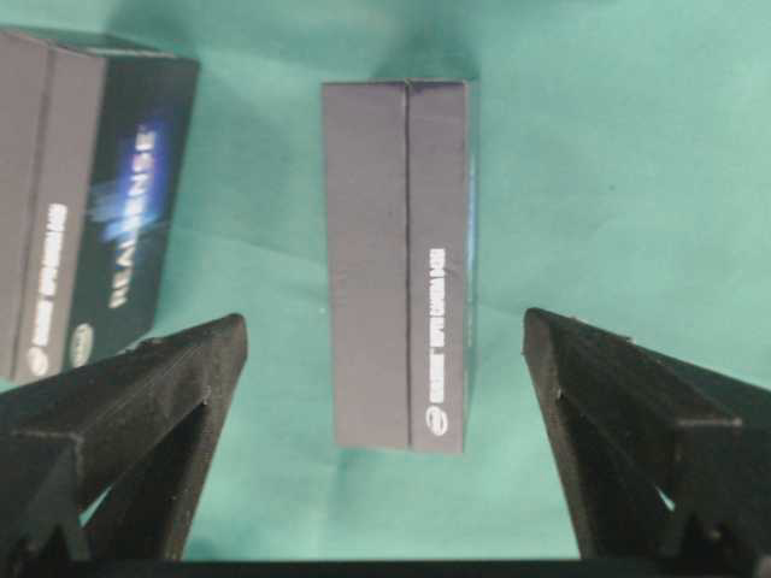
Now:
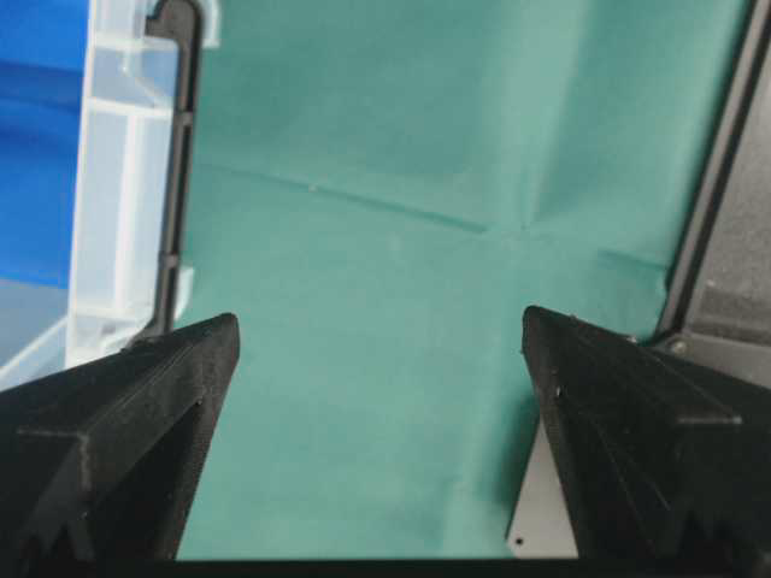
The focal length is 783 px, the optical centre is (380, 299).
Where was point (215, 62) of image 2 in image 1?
out of view
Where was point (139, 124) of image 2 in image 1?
out of view
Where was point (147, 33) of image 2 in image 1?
out of view
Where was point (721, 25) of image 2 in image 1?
out of view
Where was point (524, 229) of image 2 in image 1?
out of view
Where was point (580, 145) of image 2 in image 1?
out of view
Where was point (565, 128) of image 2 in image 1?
out of view
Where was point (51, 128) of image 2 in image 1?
out of view
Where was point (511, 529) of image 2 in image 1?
out of view
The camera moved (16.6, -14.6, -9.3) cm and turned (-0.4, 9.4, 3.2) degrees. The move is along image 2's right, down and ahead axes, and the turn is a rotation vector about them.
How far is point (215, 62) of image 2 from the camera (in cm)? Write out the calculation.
Match in image 1: out of view, so can't triangulate
Depth ≈ 39.9 cm
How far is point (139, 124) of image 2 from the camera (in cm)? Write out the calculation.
Match in image 1: out of view, so can't triangulate
Depth ≈ 25.4 cm
